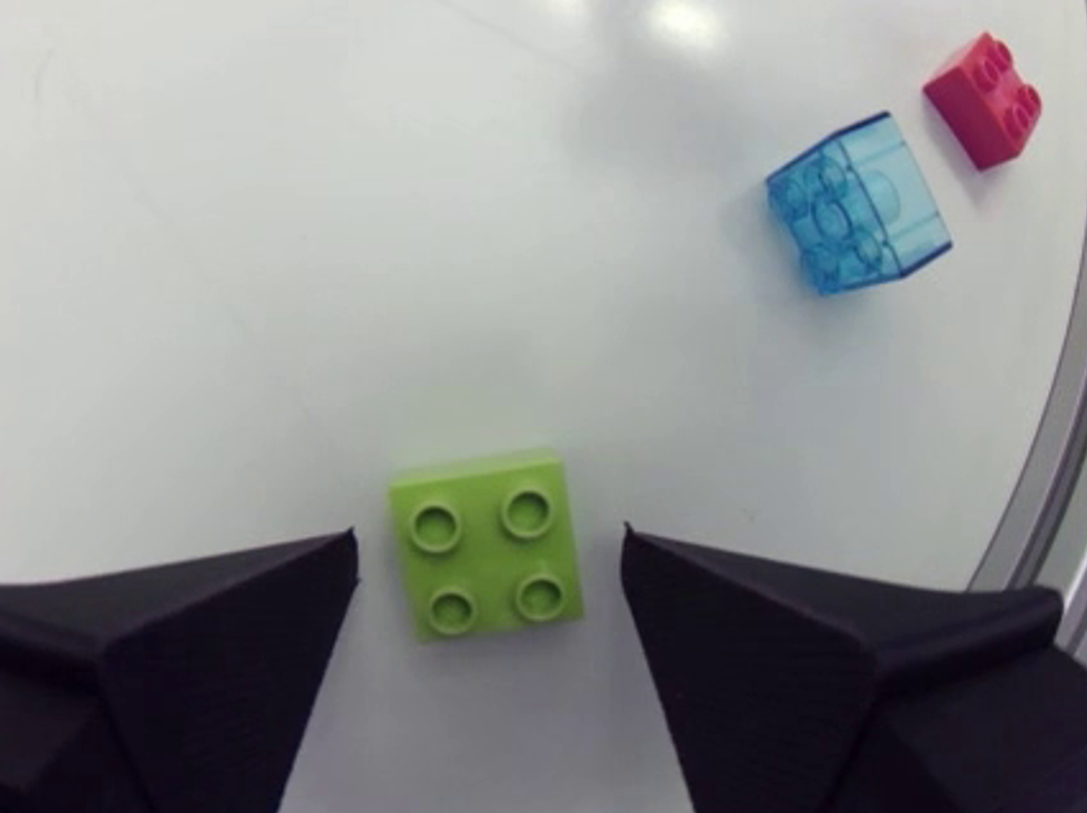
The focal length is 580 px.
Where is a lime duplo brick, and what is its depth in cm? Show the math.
Position in the image: (489, 525)
Edge pixels: (396, 558), (571, 534)
Apparent size = √((571 - 396)² + (558 - 534)²) = 177 px
Actual size ≈ 3.2 cm
Distance = focal length × actual size / apparent size = 580 × 3.2 / 177 = 10.5 cm
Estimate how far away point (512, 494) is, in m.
0.098
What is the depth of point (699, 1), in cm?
11.8
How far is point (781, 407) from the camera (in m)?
0.121
